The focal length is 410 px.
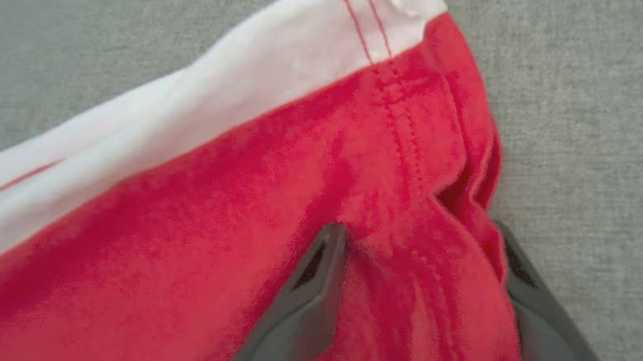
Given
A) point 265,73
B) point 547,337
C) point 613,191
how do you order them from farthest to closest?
point 265,73 > point 613,191 > point 547,337

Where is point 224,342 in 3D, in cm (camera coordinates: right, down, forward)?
(-2.3, 3.9, 10.1)

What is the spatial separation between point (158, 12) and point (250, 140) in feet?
0.249

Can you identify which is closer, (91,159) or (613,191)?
(613,191)

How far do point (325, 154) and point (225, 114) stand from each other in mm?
28

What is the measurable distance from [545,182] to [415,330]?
0.047 metres

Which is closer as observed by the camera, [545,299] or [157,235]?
[545,299]

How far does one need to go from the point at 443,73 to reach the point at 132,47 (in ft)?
0.362

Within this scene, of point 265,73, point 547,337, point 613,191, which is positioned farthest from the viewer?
point 265,73

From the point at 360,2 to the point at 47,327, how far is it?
0.119 m

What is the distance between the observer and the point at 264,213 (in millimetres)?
110

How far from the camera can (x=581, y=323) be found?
8.0 centimetres

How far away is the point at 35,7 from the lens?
0.186 meters

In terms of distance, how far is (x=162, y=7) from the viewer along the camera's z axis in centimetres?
15.9

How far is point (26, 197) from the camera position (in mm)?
126

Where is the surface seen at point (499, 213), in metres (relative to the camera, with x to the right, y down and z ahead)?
(0.043, 0.008, 0.093)

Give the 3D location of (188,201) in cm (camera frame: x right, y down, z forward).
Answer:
(-3.5, 0.6, 11.8)

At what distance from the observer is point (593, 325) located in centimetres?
7.9

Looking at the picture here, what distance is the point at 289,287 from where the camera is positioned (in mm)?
84

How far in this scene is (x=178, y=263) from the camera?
0.114m

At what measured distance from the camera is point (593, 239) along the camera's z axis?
84 millimetres

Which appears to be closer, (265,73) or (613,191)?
(613,191)

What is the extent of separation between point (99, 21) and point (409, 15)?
123mm
